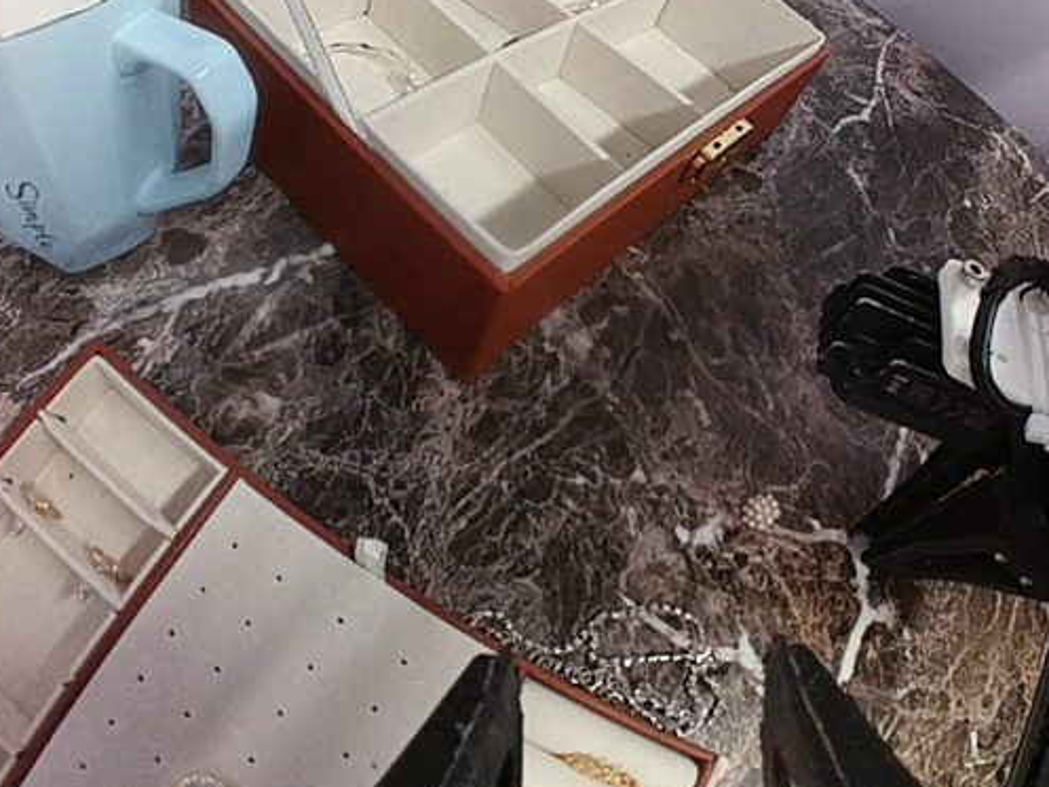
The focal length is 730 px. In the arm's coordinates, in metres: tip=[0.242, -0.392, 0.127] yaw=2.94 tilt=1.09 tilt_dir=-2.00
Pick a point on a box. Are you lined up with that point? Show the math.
Box: at (551, 62)
Going straight down, the gripper lands at: (487, 713)
Error right in the image ≈ 0.000 m
Error up in the image ≈ 0.256 m
Image right, in the arm's axes = (cos(yaw), sin(yaw)) = (cos(2.94), sin(2.94)) = (-0.980, 0.200)
Image up, in the arm's axes = (-sin(yaw), cos(yaw)) = (-0.200, -0.980)
Move = error right × image right + error up × image up = 0.000 × (-0.980, 0.200) + 0.256 × (-0.200, -0.980) = (-0.051, -0.251) m
Goal = tip + move = (0.242, -0.392) + (-0.051, -0.251) = (0.191, -0.643) m
Distance to move = √((-0.051)² + (-0.251)²) = 0.256 m
Lined up (within 0.02 m)? 0.256 ≥ 0.02, so no
